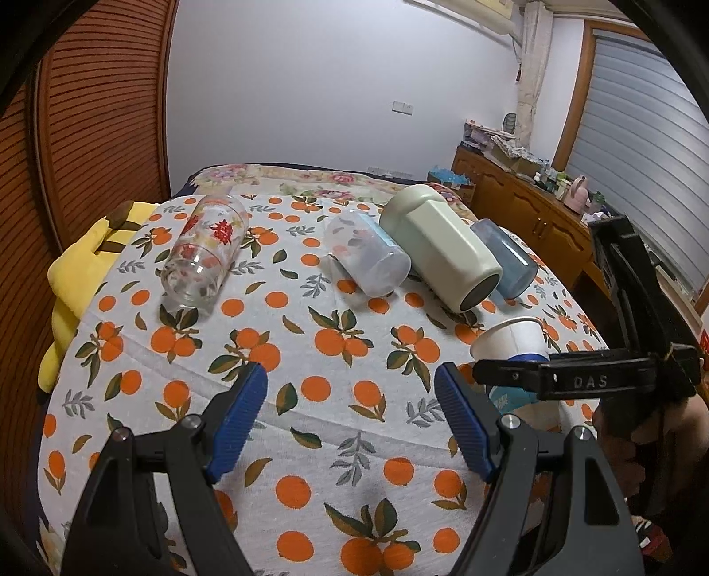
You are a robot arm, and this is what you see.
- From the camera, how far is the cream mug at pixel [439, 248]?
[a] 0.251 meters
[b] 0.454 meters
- [a]
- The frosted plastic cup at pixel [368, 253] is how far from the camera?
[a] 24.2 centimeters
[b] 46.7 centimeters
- [a]
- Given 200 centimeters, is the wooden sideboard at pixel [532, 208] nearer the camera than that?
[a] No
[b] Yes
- [b]
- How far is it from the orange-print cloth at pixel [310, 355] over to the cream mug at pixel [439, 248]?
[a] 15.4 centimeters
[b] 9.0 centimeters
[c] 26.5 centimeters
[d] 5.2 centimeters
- [a]
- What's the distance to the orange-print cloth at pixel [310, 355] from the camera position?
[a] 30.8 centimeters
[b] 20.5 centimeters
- [b]
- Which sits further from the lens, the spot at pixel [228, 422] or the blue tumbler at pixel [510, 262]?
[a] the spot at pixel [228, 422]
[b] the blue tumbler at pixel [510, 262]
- [b]
